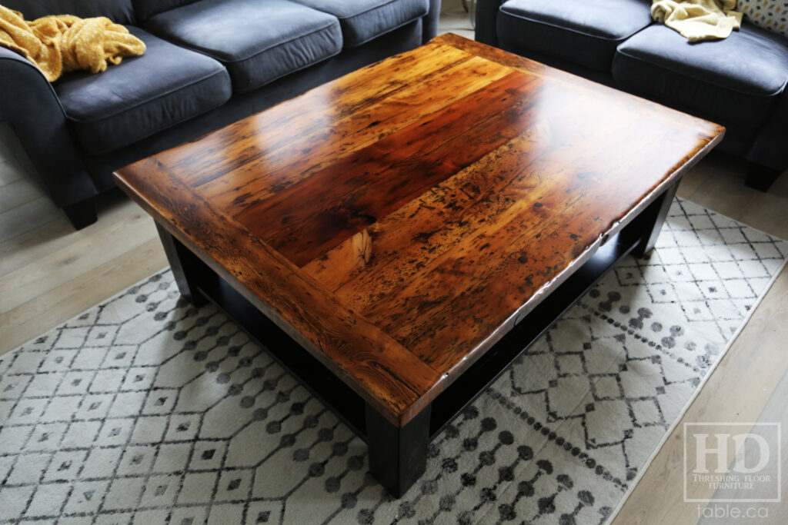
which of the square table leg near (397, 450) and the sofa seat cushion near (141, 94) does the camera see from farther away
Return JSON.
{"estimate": "sofa seat cushion"}

